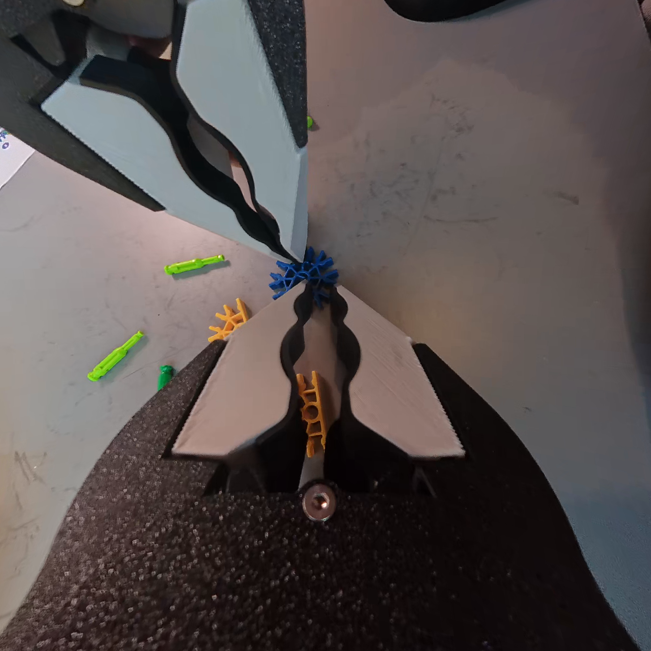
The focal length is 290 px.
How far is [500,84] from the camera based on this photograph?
0.168 meters

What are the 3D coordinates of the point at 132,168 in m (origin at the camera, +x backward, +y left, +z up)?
(-0.095, 0.064, 0.052)

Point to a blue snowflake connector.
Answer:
(304, 275)

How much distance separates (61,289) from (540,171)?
0.298 metres

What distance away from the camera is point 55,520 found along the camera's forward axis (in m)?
0.154

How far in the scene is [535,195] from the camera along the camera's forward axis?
148 mm

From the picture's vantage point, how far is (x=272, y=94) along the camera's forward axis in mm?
82

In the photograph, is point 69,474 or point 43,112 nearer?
point 43,112

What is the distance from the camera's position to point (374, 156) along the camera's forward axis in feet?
0.569

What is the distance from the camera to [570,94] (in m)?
0.158

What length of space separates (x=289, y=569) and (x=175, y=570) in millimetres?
17

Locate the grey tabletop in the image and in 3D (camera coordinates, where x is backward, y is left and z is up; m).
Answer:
[466,196], at (-0.156, -0.077, 0.070)

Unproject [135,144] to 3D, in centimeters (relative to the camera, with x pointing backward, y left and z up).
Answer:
(-8.9, 5.9, 5.6)

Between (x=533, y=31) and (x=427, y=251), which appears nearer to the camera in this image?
(x=427, y=251)

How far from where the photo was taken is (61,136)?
8.4 cm

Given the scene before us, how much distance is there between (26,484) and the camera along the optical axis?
0.162 metres

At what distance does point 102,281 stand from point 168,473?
0.594ft

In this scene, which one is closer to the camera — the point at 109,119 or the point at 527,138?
the point at 109,119

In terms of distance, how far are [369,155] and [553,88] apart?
0.351 feet
